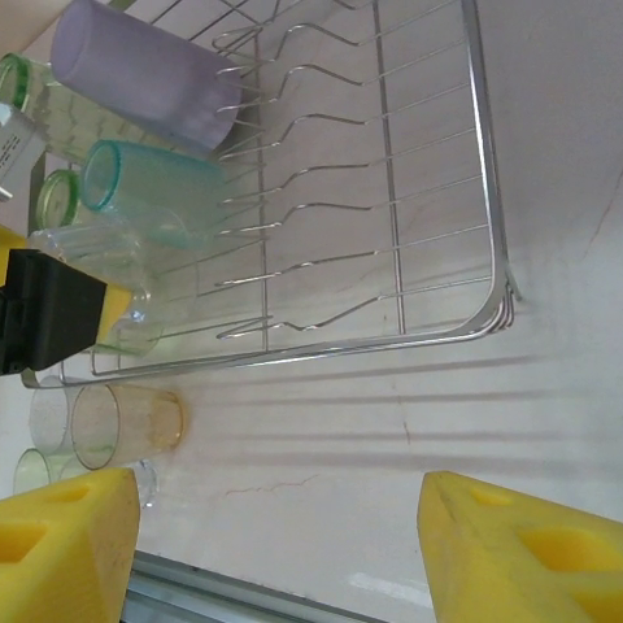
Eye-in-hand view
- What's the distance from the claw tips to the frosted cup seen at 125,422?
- 33.5cm
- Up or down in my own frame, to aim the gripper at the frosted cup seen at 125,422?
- down
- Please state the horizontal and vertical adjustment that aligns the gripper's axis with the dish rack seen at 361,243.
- 6.0cm to the right, 4.8cm down
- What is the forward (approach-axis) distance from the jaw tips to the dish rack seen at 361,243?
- 27.8cm
